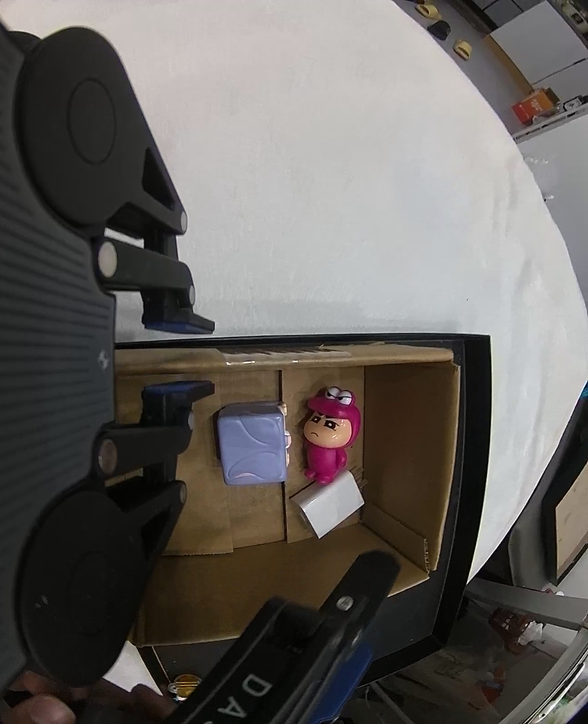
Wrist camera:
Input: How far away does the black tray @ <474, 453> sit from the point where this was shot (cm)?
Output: 29.1
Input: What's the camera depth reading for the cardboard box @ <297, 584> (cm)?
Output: 17.9
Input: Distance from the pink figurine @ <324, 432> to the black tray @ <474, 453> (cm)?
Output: 19.0
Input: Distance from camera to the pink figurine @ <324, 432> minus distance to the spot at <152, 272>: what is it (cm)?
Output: 13.0
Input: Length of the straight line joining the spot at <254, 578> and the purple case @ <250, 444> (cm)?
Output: 9.5
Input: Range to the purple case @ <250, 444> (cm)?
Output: 18.4
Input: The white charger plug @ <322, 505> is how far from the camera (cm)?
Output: 21.9
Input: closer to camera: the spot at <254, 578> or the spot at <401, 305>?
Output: spot at <254, 578>
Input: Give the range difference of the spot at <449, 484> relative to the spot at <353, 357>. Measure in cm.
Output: 3.0
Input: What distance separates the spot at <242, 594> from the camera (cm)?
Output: 16.8
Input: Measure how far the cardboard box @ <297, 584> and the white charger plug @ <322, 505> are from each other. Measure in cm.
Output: 6.0
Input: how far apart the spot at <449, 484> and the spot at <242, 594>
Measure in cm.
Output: 14.2
